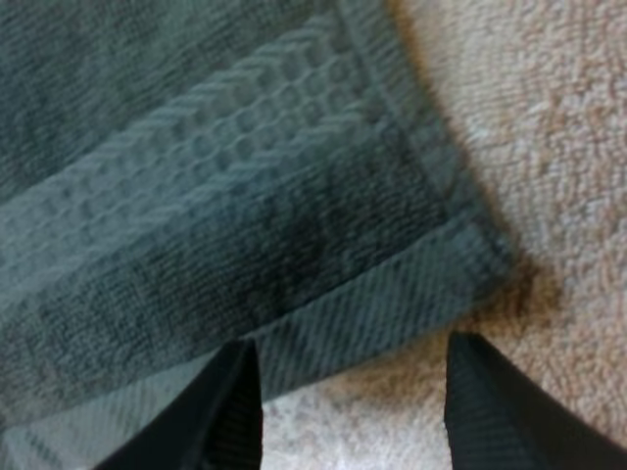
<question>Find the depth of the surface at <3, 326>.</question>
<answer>Approx. 6.6 inches</answer>
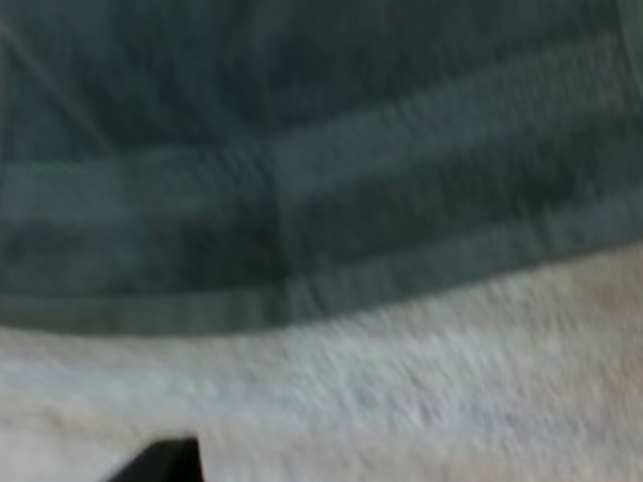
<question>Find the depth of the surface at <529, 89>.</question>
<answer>Approx. 13.2 inches</answer>
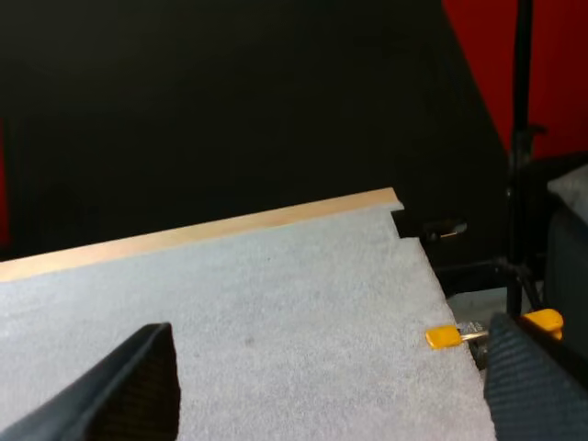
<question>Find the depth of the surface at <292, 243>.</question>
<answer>Approx. 31.5 inches</answer>
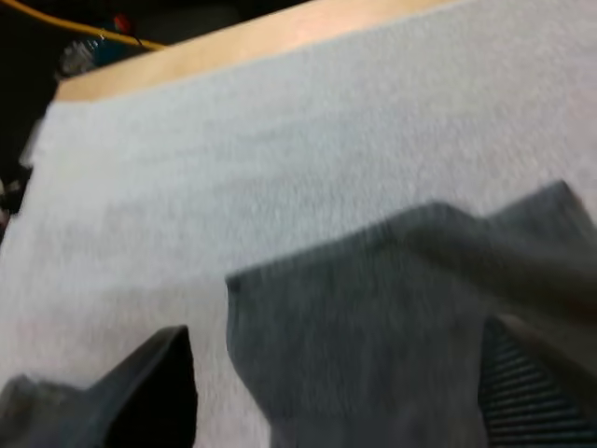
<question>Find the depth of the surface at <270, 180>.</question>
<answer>Approx. 19.7 inches</answer>
